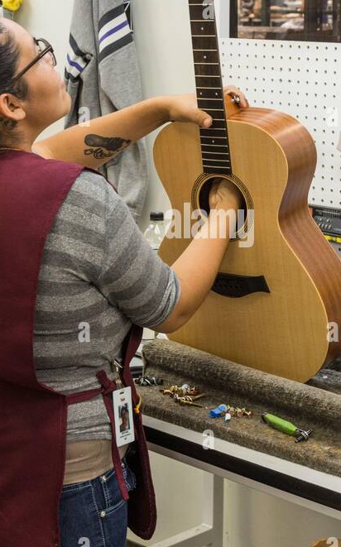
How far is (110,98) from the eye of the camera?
9.26ft

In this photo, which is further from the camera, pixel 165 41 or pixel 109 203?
pixel 165 41

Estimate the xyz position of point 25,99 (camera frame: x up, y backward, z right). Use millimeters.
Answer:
(232, -1496, -194)

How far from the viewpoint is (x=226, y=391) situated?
1.99 meters

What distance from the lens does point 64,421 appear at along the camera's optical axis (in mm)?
1513

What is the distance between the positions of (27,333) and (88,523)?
299mm

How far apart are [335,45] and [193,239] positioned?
2.17 ft

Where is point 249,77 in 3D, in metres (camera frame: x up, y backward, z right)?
(0.44, -2.51, 0.18)

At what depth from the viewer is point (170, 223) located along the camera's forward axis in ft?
6.95

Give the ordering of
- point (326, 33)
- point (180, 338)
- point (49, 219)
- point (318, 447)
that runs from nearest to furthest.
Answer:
point (49, 219) → point (318, 447) → point (180, 338) → point (326, 33)

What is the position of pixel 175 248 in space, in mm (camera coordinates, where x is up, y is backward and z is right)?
(47, -2130, 9)

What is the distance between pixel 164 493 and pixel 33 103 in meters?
1.75

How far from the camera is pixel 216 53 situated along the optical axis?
1.93m

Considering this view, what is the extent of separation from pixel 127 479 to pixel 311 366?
401 mm

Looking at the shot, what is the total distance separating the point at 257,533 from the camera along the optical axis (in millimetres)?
2810

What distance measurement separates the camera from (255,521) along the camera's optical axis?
110 inches

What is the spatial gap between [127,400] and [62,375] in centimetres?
13

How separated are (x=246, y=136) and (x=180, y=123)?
17cm

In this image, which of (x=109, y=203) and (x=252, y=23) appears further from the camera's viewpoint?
(x=252, y=23)

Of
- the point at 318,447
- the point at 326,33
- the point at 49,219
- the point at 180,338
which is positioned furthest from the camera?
the point at 326,33

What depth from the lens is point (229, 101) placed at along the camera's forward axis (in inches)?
78.1

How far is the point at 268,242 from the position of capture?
1921mm

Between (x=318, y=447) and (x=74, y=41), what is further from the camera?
(x=74, y=41)
